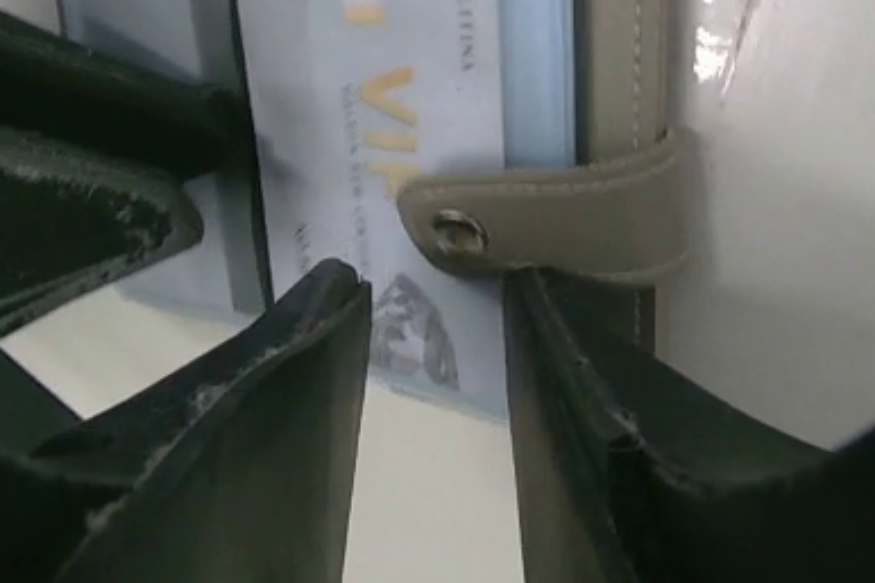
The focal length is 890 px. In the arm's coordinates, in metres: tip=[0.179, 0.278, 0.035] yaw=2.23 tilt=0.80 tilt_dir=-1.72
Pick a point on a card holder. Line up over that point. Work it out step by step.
Card holder: at (604, 218)
Going straight down, the gripper lands at: (467, 260)
Error right in the picture ≈ 0.025 m
Error up in the picture ≈ 0.013 m
Picture right, in the arm's axes = (cos(yaw), sin(yaw)) = (cos(2.23), sin(2.23)) = (-0.612, 0.790)
Picture up, in the arm's axes = (-sin(yaw), cos(yaw)) = (-0.790, -0.612)
Move = error right × picture right + error up × picture up = 0.025 × (-0.612, 0.790) + 0.013 × (-0.790, -0.612) = (-0.026, 0.012) m
New position = tip + move = (0.179, 0.278) + (-0.026, 0.012) = (0.153, 0.290) m
Length of the move = √((-0.026)² + 0.012²) = 0.029 m
Lined up to begin with (within 0.02 m)? 0.029 ≥ 0.02, so no
